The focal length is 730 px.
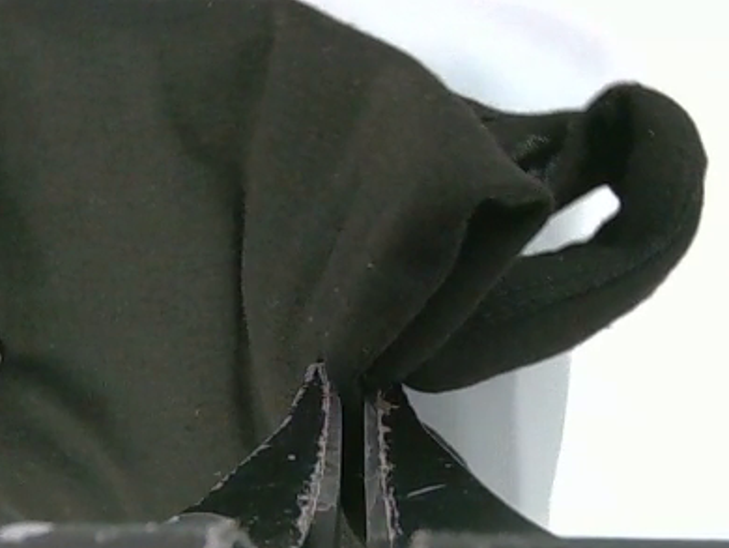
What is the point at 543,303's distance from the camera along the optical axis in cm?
16.2

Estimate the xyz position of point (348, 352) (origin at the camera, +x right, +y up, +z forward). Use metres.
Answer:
(-0.003, -0.015, 0.148)

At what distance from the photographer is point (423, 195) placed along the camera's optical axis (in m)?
0.15

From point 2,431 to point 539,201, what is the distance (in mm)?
160

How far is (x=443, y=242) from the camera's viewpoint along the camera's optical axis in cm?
15.0

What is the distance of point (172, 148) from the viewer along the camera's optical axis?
0.19 meters

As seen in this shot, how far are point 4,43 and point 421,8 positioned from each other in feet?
0.37

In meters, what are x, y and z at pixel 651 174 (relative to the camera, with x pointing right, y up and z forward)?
(0.066, 0.023, 0.168)

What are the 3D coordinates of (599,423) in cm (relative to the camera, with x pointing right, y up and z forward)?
(7.2, -4.5, 22.0)

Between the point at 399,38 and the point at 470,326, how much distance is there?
0.335 feet

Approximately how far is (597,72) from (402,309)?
0.10 meters

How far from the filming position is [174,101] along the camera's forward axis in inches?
7.49

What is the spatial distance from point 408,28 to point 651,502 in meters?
0.16

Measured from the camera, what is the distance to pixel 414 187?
15.2 cm

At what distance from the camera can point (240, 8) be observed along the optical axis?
184 mm

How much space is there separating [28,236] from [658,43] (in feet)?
0.58

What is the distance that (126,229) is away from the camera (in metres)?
0.20

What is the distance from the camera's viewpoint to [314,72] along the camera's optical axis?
0.18m
